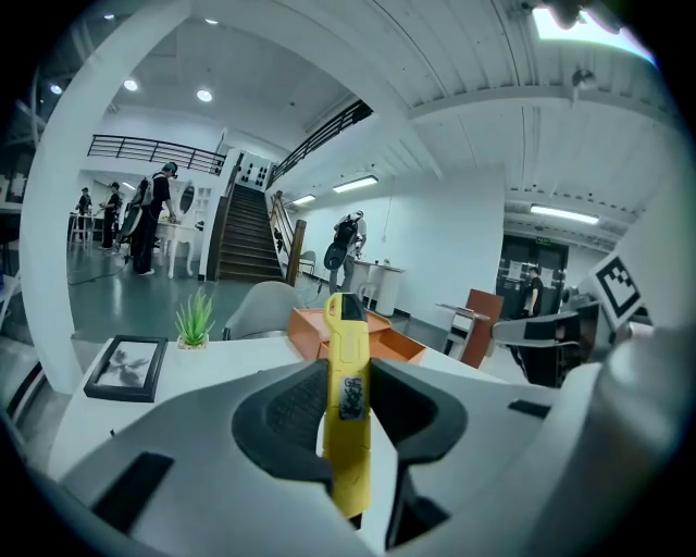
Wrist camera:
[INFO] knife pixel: (349, 413)
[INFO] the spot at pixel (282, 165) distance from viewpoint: 5.17 m.
